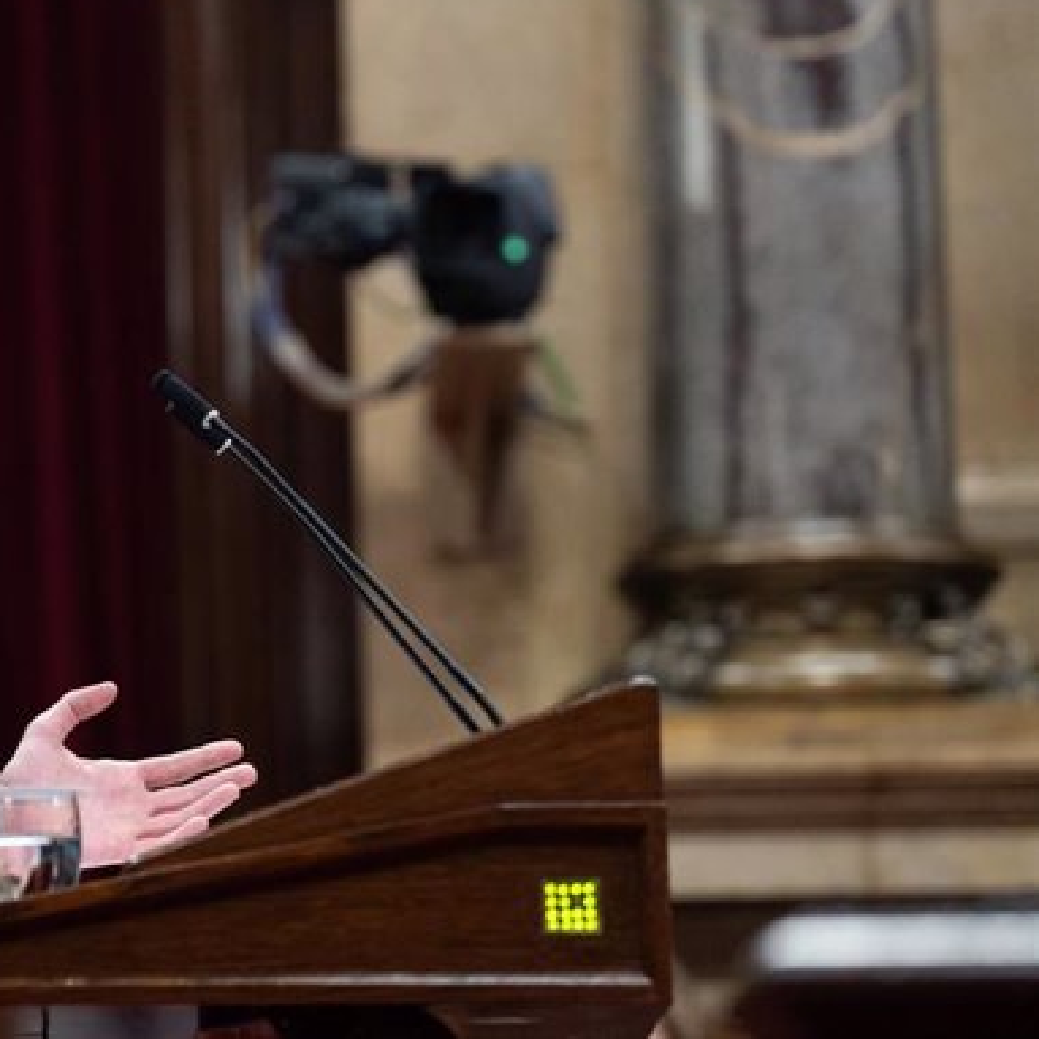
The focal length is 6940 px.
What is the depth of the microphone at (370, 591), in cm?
496.5
